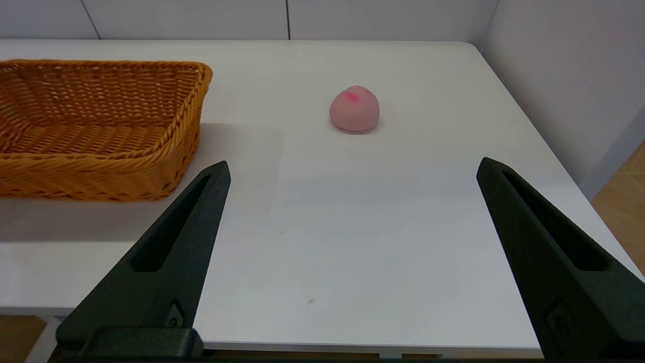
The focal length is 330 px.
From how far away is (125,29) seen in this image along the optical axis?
0.646m

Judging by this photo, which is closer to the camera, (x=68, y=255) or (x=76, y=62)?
(x=68, y=255)

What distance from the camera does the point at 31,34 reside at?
656mm

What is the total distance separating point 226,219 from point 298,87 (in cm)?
27.0

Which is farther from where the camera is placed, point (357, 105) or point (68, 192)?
point (357, 105)

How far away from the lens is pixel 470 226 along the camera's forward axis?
1.007ft

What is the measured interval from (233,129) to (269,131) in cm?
4.8

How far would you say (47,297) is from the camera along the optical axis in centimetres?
25.7

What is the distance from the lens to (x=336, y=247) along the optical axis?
29.1 centimetres

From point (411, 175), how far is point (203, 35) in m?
0.531

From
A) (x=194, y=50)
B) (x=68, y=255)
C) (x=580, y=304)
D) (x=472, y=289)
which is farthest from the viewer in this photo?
(x=194, y=50)

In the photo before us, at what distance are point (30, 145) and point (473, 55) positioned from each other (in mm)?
688

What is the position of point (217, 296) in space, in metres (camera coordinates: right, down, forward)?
(-0.083, 0.089, 0.256)

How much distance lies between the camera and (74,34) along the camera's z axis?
0.654 meters

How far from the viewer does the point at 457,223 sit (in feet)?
1.014

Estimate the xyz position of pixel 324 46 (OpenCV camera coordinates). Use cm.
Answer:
(0.3, -26.6, 62.9)

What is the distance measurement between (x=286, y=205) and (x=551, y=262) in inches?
10.35

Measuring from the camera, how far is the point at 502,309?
24.8 cm

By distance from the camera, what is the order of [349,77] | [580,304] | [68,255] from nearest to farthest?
1. [580,304]
2. [68,255]
3. [349,77]

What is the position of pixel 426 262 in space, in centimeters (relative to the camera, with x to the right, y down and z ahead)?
(8.8, 6.8, 27.8)

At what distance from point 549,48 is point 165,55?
2.034 ft

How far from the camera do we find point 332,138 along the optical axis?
1.338ft

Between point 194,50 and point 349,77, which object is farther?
point 194,50
